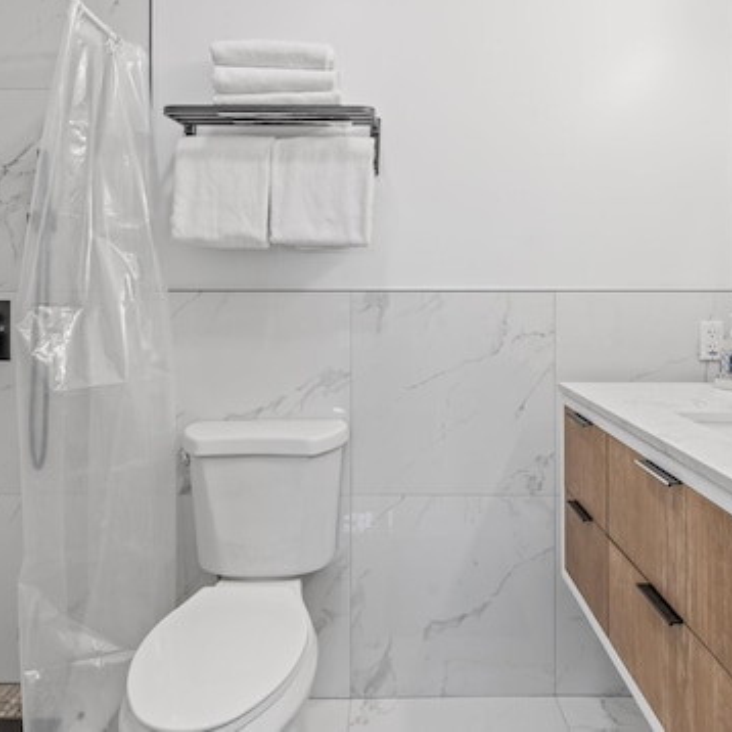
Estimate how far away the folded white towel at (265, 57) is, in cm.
158.8
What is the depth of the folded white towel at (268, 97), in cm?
159.8
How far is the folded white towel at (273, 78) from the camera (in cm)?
159.1
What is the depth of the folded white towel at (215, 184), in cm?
162.8
